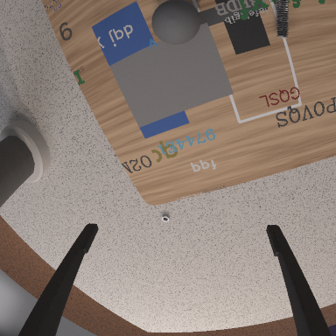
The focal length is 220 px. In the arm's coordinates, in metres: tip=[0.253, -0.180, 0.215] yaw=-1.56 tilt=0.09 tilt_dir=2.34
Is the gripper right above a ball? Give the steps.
Ball: pixel (176, 22)
Spot straight below the gripper: (196, 131)
Offset right in the picture ≈ -0.010 m
Offset up in the picture ≈ 0.105 m
Picture right, in the arm's axes = (cos(yaw), sin(yaw)) = (cos(-1.56), sin(-1.56)) = (0.011, -1.000)
Picture up, in the arm's axes = (-sin(yaw), cos(yaw)) = (1.000, 0.011)
Move = offset right × picture right + offset up × picture up = -0.010 × (0.011, -1.000) + 0.105 × (1.000, 0.011) = (0.105, 0.011) m
New position = tip + move = (0.253, -0.180) + (0.105, 0.011) = (0.358, -0.169) m
Length of the move = √(0.105² + 0.011²) = 0.106 m
Lined up (within 0.02 m)? 0.106 ≥ 0.02, so no
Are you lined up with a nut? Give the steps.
Nut: pixel (165, 218)
Spot straight below the gripper: (196, 131)
Offset right in the picture ≈ -0.044 m
Offset up in the picture ≈ -0.127 m
Picture right, in the arm's axes = (cos(yaw), sin(yaw)) = (cos(-1.56), sin(-1.56)) = (0.011, -1.000)
Picture up, in the arm's axes = (-sin(yaw), cos(yaw)) = (1.000, 0.011)
Move = offset right × picture right + offset up × picture up = -0.044 × (0.011, -1.000) + (-0.127) × (1.000, 0.011) = (-0.127, 0.043) m
New position = tip + move = (0.253, -0.180) + (-0.127, 0.043) = (0.126, -0.137) m
Length of the move = √((-0.127)² + 0.043²) = 0.134 m
Lined up (within 0.02 m)? 0.134 ≥ 0.02, so no
